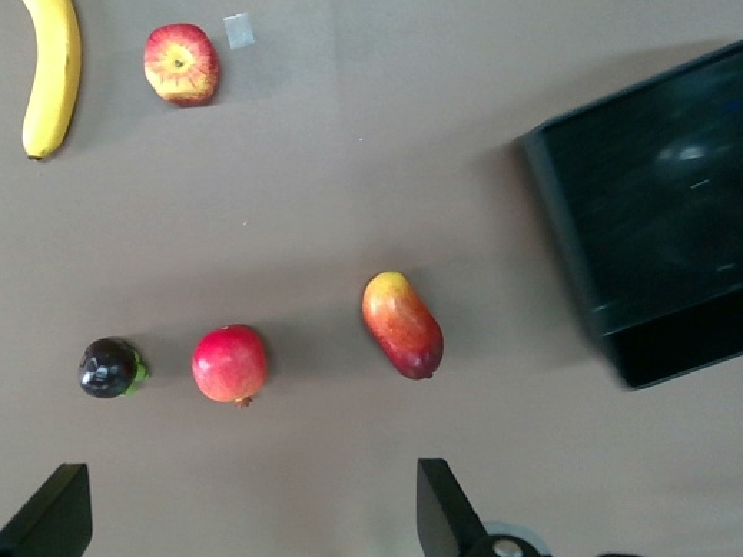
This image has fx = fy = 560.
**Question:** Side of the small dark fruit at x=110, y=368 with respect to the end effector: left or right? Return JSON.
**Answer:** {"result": "left"}

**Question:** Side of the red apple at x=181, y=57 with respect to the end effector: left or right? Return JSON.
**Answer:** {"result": "left"}

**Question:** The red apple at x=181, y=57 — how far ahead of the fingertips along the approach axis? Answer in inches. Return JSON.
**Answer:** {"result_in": 13.8}

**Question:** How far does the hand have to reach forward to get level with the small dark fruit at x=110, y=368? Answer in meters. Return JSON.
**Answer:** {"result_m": 0.400}

